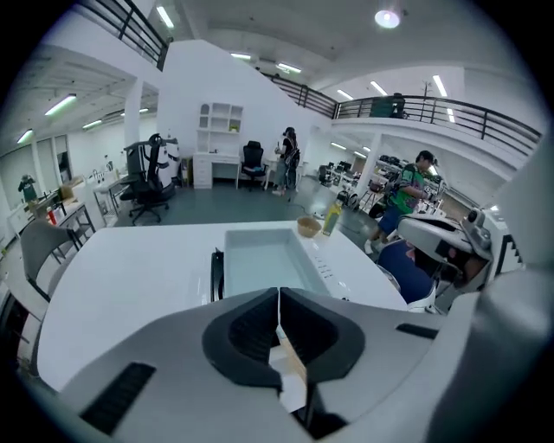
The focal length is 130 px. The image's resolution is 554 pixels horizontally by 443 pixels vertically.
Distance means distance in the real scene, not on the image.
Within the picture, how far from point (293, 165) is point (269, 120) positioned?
4.528 feet

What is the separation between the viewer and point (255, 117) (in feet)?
8.59

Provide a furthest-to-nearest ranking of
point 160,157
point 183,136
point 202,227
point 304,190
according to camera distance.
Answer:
point 304,190 > point 183,136 > point 160,157 > point 202,227

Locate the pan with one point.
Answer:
[260,260]

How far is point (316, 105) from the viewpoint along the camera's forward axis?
3814mm

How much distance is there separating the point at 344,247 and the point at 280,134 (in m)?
3.49

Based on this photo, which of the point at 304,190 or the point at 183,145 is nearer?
the point at 183,145

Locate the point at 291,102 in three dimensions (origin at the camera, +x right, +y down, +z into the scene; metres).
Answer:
(0.395, -3.112, 2.651)

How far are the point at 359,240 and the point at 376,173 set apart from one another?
2564 mm

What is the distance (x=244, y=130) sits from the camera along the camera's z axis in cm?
270.7

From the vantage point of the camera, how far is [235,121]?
8.147ft

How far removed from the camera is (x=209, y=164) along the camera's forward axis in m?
2.50

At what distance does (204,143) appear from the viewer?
8.284 feet

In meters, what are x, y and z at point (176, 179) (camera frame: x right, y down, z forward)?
(-2.200, -0.960, 2.397)

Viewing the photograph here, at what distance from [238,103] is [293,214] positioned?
9.359 feet

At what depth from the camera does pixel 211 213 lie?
6.527 feet

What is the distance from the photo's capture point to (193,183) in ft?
8.92

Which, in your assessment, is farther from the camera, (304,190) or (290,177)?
(304,190)
